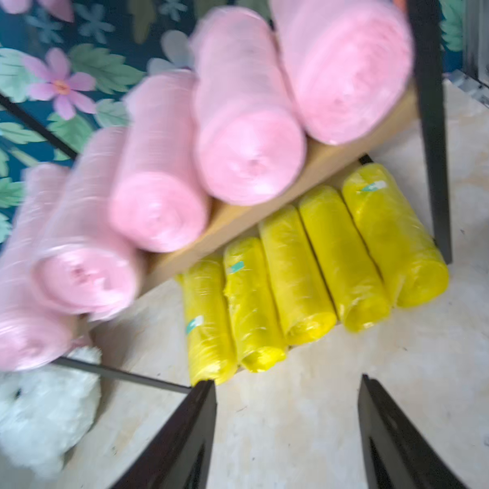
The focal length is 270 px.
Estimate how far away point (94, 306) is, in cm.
14.8
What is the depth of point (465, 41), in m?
0.368
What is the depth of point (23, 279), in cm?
15.5
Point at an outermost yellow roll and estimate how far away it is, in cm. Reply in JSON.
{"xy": [403, 250], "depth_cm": 21.3}
